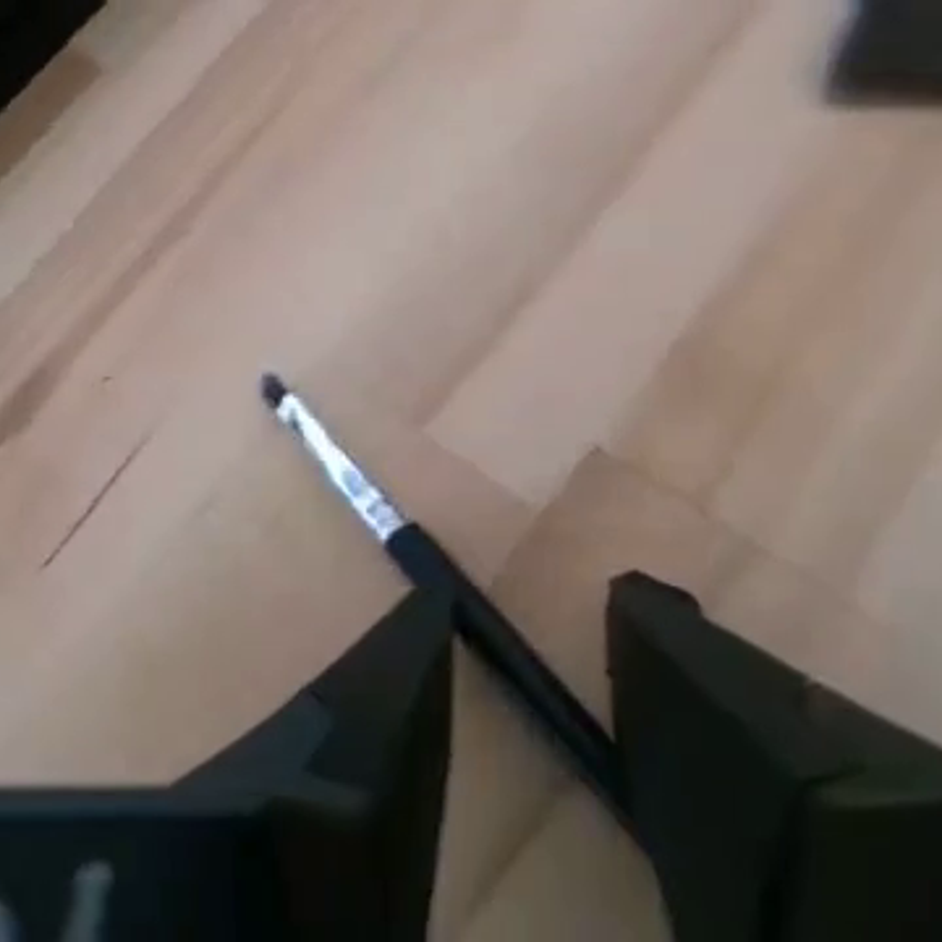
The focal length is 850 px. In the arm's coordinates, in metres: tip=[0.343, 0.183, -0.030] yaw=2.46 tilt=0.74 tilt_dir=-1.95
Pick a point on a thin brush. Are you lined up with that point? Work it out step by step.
Thin brush: at (396, 545)
Spot straight below the gripper: (535, 626)
Error right in the image ≈ -0.010 m
Error up in the image ≈ 0.004 m
Image right, in the arm's axes = (cos(yaw), sin(yaw)) = (cos(2.46), sin(2.46)) = (-0.777, 0.630)
Image up, in the arm's axes = (-sin(yaw), cos(yaw)) = (-0.630, -0.777)
Move = error right × image right + error up × image up = -0.010 × (-0.777, 0.630) + 0.004 × (-0.630, -0.777) = (0.005, -0.009) m
Target = tip + move = (0.343, 0.183) + (0.005, -0.009) = (0.348, 0.174) m
Length of the move = √(0.005² + (-0.009)²) = 0.010 m
Lined up (within 0.02 m)? 0.010 < 0.02, so yes
